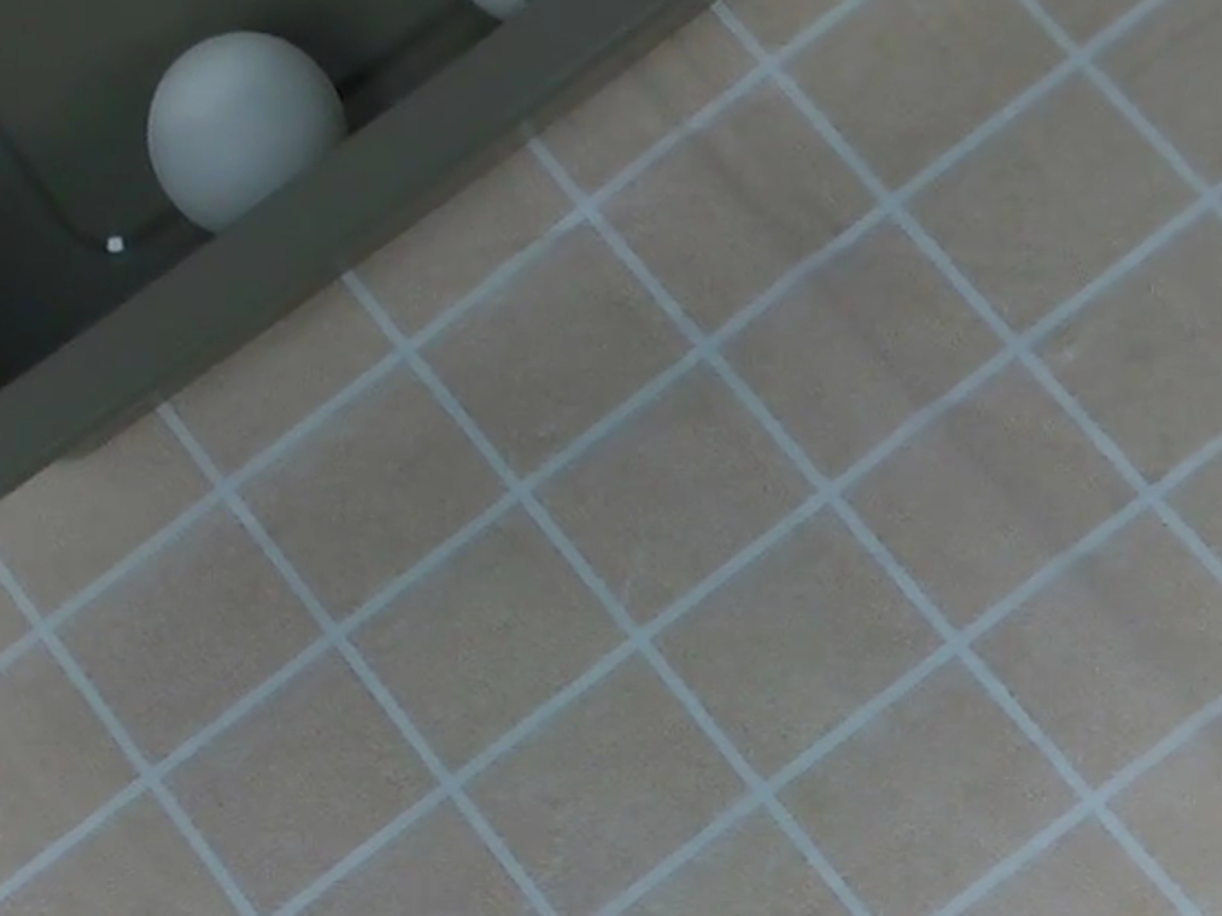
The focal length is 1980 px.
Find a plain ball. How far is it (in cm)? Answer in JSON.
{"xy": [247, 124], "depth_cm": 38.5}
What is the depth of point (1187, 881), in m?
0.38
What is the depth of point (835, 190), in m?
0.41
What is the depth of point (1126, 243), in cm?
39.9
